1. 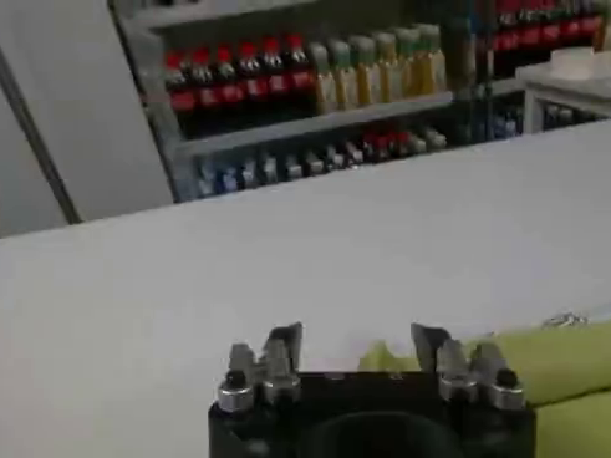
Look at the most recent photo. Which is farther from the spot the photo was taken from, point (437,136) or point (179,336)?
Point (437,136).
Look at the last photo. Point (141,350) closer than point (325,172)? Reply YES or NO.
YES.
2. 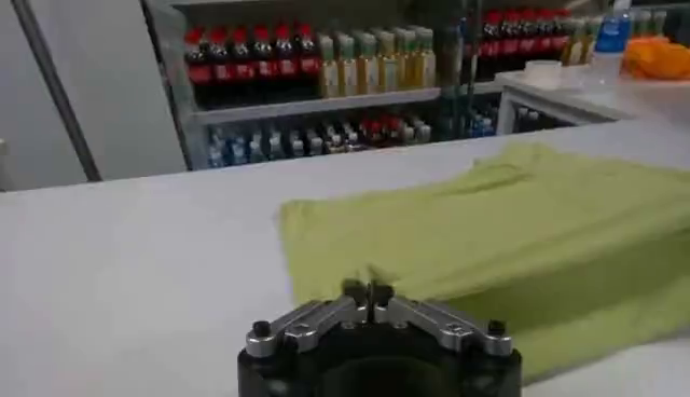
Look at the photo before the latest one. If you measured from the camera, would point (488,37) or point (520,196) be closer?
Point (520,196).
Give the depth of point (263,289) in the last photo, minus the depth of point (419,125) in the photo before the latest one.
-119.5 cm.
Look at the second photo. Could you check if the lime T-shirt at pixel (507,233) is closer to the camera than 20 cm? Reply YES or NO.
NO.
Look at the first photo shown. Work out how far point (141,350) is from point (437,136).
128.9 cm.
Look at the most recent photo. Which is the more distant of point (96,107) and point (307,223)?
Point (96,107).
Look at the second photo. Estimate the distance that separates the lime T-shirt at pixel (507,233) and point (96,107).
193.7 cm.
